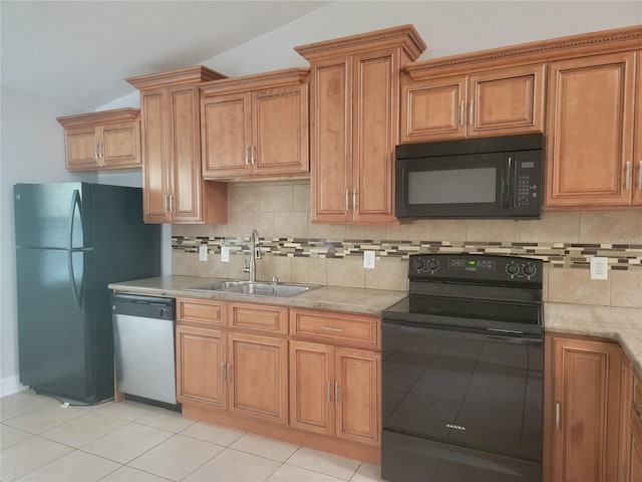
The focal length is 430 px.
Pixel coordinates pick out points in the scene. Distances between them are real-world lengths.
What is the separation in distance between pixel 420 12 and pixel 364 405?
240 centimetres

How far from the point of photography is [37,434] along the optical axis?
274cm

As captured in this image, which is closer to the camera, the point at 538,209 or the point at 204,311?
the point at 538,209

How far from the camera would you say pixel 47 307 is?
3.25 metres

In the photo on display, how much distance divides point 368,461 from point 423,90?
2079 millimetres

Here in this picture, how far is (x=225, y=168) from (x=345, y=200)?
0.93 m

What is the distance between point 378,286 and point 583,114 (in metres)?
1.50

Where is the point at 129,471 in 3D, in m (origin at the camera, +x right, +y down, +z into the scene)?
(-1.03, 1.24, 2.33)

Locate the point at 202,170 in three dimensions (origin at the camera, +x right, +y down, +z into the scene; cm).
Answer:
(-85, -50, 308)

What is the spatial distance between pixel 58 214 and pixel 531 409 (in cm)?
322

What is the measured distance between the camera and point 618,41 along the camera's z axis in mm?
1972

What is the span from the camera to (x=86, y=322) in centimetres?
311

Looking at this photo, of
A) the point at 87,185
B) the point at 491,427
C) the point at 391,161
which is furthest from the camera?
the point at 87,185

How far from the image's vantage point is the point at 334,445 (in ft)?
8.21

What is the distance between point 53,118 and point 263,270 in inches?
87.9

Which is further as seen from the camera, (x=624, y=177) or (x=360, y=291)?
(x=360, y=291)

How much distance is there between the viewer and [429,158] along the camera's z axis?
2332 millimetres

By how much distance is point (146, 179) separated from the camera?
3279 mm

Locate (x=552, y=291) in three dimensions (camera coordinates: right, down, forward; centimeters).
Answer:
(129, 28, 241)

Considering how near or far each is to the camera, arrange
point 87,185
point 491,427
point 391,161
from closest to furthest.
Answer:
point 491,427 → point 391,161 → point 87,185

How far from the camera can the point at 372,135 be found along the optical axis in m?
2.50

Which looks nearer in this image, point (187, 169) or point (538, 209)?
point (538, 209)

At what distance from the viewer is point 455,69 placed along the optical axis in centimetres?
228
